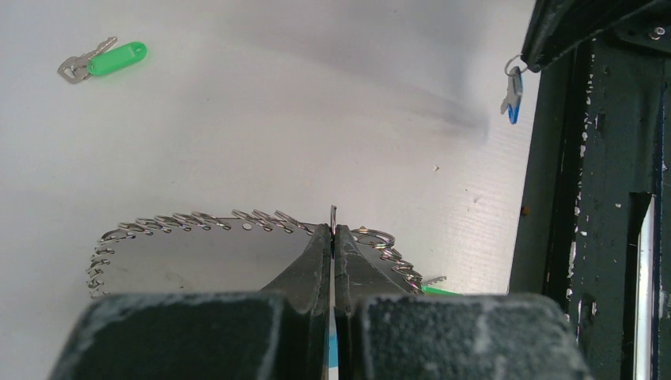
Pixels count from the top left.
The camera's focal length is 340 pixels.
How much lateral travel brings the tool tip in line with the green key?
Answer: 18.5 cm left
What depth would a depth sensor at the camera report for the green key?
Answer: 27.6 cm
